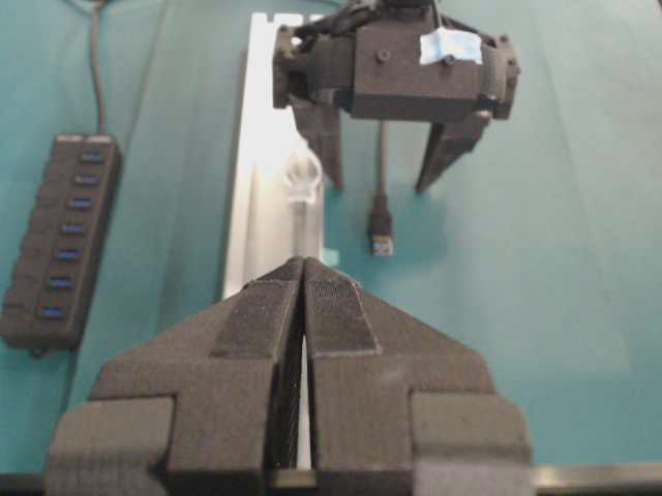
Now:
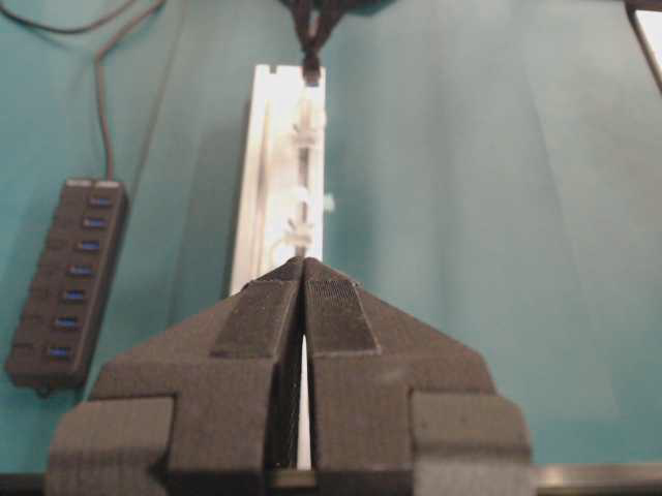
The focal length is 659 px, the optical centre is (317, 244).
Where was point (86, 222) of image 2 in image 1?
[77, 179]
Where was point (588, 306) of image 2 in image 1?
[598, 263]
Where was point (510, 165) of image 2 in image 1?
[519, 117]
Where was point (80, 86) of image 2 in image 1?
[70, 36]
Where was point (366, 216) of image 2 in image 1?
[369, 170]
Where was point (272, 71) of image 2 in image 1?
[269, 20]
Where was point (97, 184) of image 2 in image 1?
[89, 139]
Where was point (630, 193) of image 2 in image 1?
[643, 146]
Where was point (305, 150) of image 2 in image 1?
hidden
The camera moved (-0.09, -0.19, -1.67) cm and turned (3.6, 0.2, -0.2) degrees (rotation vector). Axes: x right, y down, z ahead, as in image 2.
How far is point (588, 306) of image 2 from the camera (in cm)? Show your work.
Same point in image 1: (598, 263)
Lens distortion: small
Corrected for the turn = (598, 263) rotated by (-3.6, -0.2, 0.2) degrees = (596, 305)
Disparity in x = 596 - 588 = 8 px, too small to triangulate
Depth by eye ≈ 46.9 cm
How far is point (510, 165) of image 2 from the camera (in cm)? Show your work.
Same point in image 1: (519, 117)
Lens distortion: small
Corrected for the turn = (519, 117) rotated by (-3.6, -0.2, 0.2) degrees = (515, 160)
Disparity in x = 515 - 510 = 5 px, too small to triangulate
Depth by eye ≈ 55.3 cm
